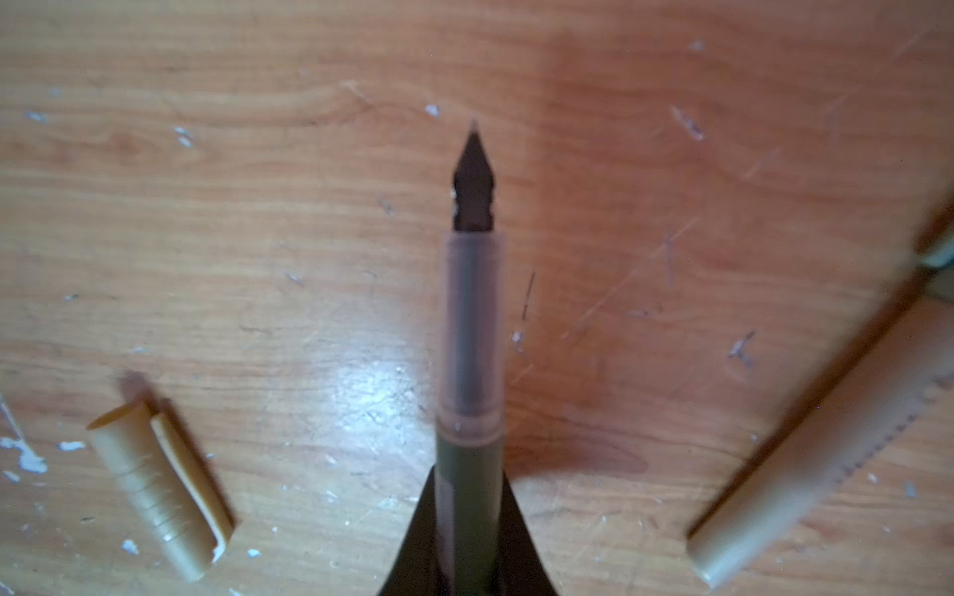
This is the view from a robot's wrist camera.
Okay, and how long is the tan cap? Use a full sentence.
The estimate for the length of the tan cap is 5.6 cm.

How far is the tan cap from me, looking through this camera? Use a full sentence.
The depth of the tan cap is 10.2 cm.

